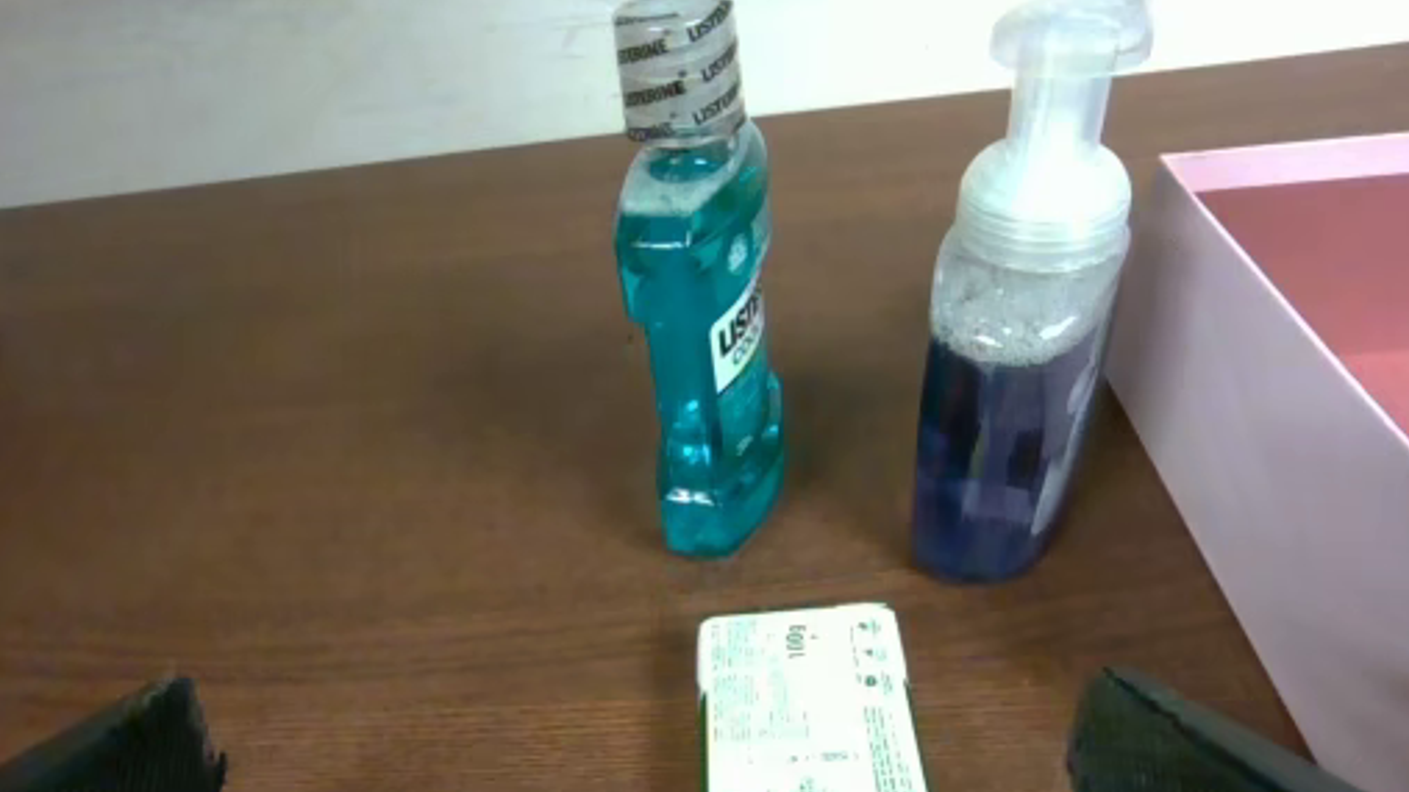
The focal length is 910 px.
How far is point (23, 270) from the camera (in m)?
0.560
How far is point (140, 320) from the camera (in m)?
0.492
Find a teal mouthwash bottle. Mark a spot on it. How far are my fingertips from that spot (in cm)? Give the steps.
Where the fingertips would meet: at (645, 722), depth ≈ 9.5 cm
Teal mouthwash bottle: at (690, 234), depth ≈ 23.6 cm
Ahead = object depth - fingertip depth = 23.6 - 9.5 = 14.1 cm
Right of the fingertips ≈ 1.0 cm
Down from the fingertips ≈ -7.8 cm
Total distance = √(ahead² + right² + down²) = √(14.1² + 1.0² + (-7.8)²) = 16.1 cm
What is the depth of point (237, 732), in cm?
28.2
